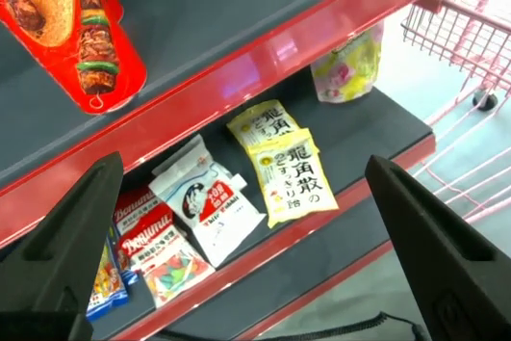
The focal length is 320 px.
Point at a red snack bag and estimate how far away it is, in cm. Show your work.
Position in the image: (175, 269)
Edge pixels: (138, 224), (186, 289)
Apparent size = sqrt((186 - 138)^2 + (289 - 224)^2) = 81 px
Actual size: about 16.0 cm
Depth = focal length * actual size / apparent size = 320 * 16.0 / 81 = 63.2 cm
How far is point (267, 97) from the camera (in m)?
0.756
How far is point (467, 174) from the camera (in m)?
1.068
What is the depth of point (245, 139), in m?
0.709
